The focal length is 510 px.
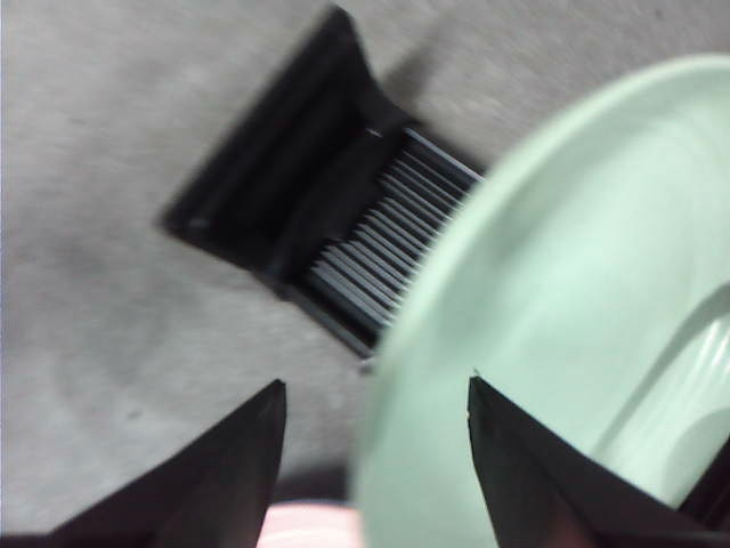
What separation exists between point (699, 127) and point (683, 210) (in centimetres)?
2.8

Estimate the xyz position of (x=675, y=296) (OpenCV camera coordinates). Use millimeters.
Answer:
(103, 8, 177)

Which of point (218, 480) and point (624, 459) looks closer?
point (218, 480)

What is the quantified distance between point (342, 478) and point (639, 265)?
171mm

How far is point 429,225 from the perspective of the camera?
0.870ft

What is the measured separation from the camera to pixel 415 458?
137 mm

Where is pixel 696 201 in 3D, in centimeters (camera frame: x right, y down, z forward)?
(9.8, -2.2, 15.8)

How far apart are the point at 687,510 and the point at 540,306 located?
135 mm

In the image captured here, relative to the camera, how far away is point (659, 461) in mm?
210

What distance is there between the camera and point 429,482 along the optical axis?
0.468ft

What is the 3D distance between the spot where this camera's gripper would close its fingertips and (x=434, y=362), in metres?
0.018

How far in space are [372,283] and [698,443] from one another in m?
0.158

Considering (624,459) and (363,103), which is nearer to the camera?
(624,459)

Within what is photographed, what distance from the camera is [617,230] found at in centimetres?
15.1

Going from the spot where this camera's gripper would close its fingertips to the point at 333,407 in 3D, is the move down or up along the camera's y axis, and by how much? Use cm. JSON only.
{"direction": "down", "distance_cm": 3.9}

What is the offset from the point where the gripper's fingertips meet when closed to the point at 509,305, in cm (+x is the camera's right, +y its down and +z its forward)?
(3.7, -2.0, 2.2)

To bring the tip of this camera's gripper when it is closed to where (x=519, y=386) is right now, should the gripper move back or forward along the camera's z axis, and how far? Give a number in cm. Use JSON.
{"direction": "forward", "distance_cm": 3.6}

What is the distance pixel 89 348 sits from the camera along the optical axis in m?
0.286

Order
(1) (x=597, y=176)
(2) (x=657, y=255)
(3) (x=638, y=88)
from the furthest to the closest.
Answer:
1. (2) (x=657, y=255)
2. (1) (x=597, y=176)
3. (3) (x=638, y=88)

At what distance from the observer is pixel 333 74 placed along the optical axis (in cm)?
22.6

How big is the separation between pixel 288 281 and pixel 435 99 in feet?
0.418

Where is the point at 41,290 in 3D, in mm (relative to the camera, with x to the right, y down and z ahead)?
(-190, 10, 296)

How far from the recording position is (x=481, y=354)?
0.146m

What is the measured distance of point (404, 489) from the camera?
0.136 metres

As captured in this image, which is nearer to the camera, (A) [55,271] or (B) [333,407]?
(B) [333,407]

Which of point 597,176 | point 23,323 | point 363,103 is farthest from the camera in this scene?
point 23,323

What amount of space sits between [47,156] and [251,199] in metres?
0.170
